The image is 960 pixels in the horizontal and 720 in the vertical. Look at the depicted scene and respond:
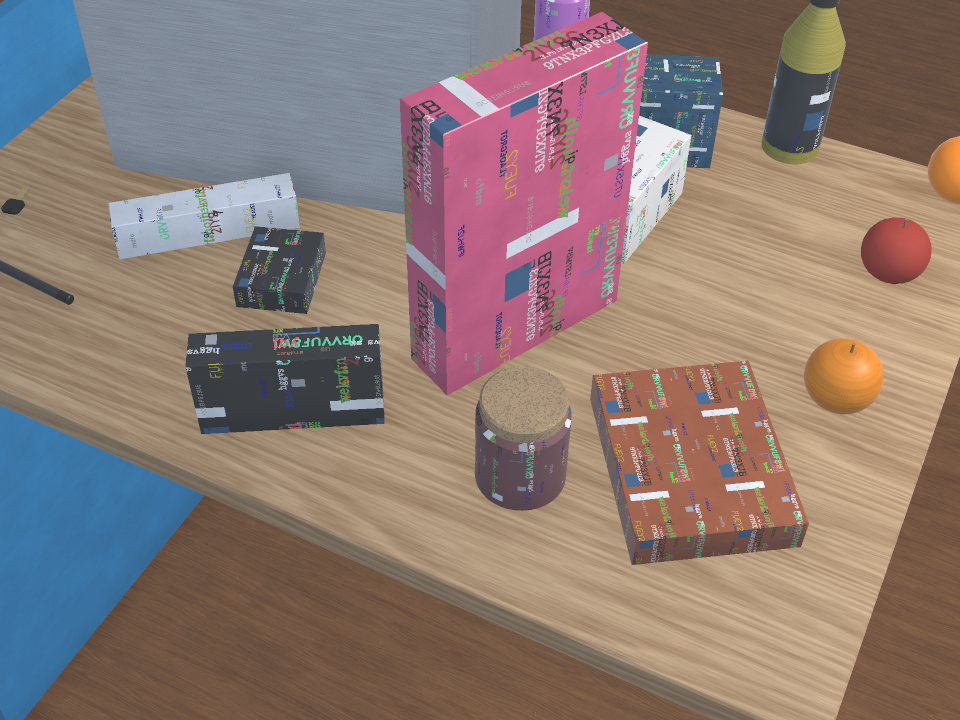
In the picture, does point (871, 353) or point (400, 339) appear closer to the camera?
point (871, 353)

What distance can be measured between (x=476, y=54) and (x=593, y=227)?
19.4 centimetres

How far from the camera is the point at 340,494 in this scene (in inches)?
43.01

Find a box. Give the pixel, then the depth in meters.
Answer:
(286, 378), 1.091 meters

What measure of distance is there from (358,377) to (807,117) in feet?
1.90

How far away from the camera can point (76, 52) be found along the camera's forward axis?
151.7cm

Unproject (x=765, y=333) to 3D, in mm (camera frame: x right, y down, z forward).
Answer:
(271, -25, 1226)

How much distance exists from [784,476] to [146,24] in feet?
2.38

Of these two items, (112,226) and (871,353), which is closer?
(871,353)

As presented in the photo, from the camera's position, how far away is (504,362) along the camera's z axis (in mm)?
1194

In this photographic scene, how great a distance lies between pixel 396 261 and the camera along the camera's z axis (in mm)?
1289

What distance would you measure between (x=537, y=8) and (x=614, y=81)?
424mm

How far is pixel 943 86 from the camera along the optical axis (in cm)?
301.7

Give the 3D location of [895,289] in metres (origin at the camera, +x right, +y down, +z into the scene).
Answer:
(0.408, -0.069, 1.268)

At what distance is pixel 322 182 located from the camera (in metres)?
1.33

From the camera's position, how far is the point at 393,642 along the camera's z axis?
6.584 feet

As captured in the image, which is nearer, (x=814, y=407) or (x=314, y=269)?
(x=814, y=407)

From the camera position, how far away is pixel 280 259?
124.7 centimetres
